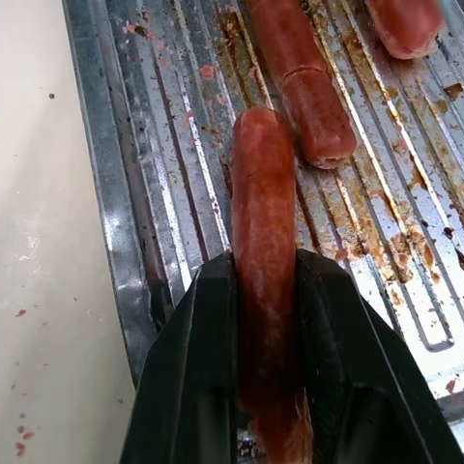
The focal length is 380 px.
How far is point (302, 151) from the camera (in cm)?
13.2
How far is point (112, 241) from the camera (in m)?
0.109
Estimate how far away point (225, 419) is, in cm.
6.0
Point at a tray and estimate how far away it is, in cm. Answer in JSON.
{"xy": [439, 217], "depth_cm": 12.7}
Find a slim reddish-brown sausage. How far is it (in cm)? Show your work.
Position in the image: (284, 33)
Edge pixels: (278, 89), (327, 69)
Size in the image = sqrt((327 - 278)**2 + (89 - 69)**2) = 53 px
Physical size ~ 1.8 cm
Distance from the camera = focal length * physical size / size in the image = 380 * 1.8 / 53 = 12.9 cm
